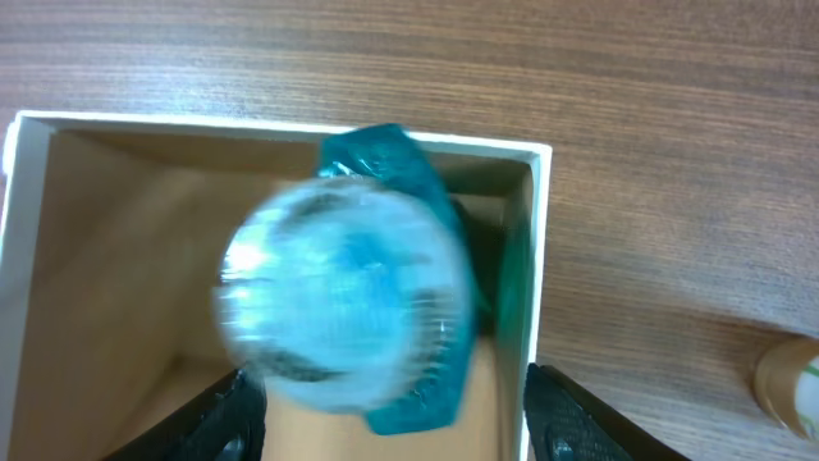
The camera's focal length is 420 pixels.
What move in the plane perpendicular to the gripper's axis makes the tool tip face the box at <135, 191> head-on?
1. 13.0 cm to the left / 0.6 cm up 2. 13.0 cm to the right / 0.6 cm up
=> 1
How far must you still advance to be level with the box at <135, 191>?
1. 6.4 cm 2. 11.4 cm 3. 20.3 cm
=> 2
